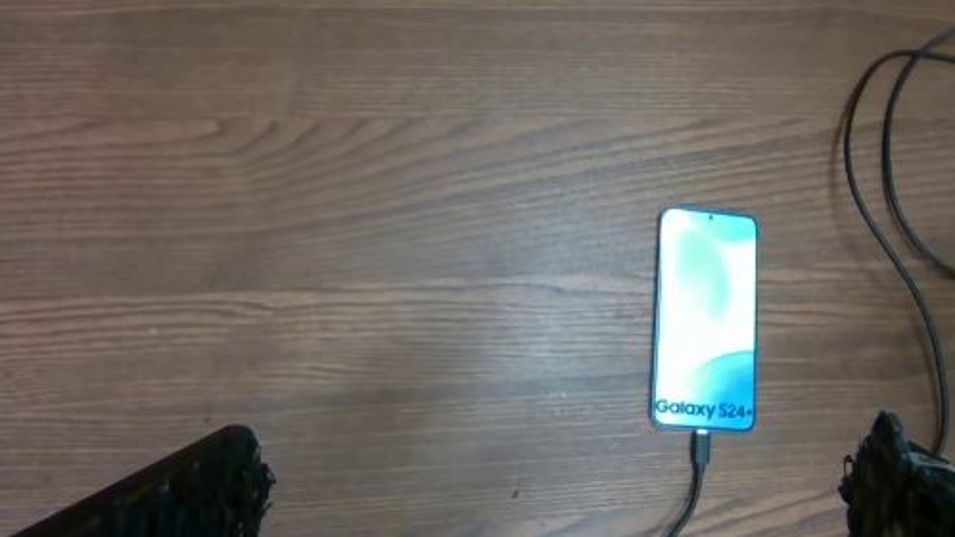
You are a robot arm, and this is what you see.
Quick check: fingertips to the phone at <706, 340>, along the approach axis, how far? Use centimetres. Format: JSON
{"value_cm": 30}
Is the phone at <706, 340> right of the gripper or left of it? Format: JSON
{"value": "right"}
